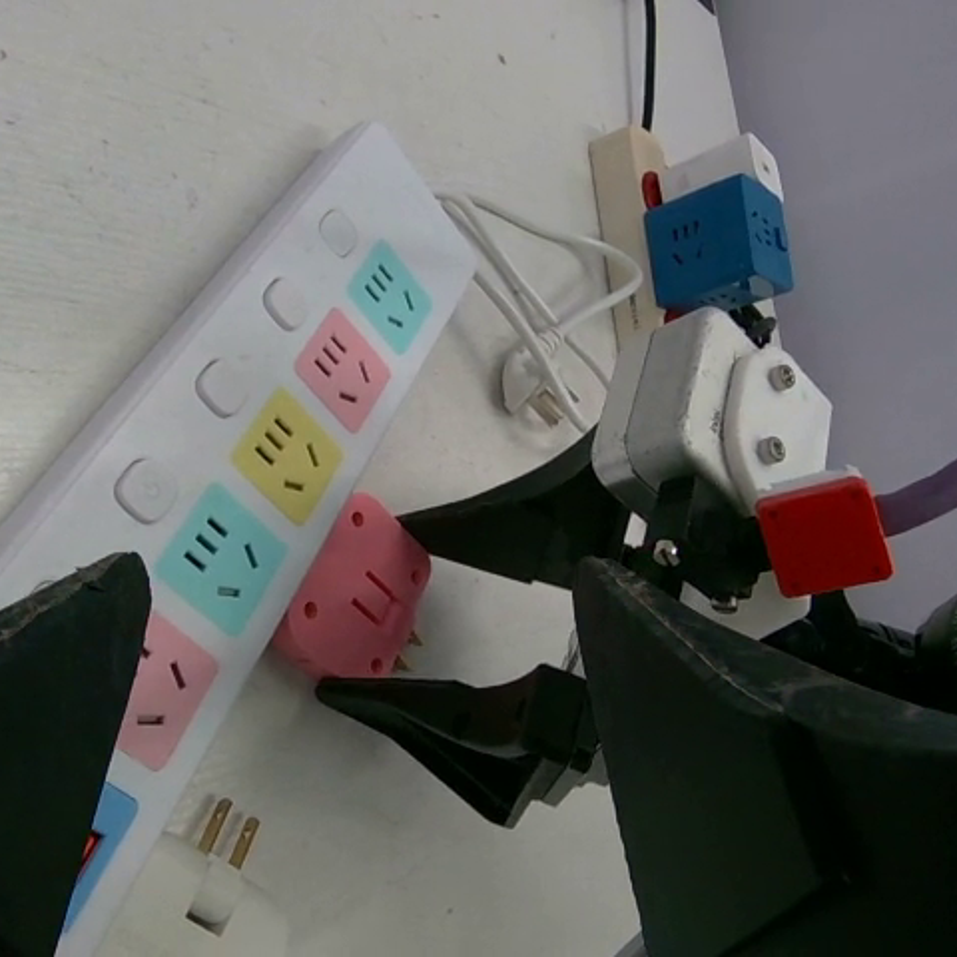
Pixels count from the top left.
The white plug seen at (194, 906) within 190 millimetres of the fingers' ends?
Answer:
Yes
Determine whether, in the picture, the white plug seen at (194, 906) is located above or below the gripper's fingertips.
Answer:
Below
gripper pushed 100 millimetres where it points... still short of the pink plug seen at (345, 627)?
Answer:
No
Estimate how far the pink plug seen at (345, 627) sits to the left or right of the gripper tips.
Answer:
Left by 9 millimetres
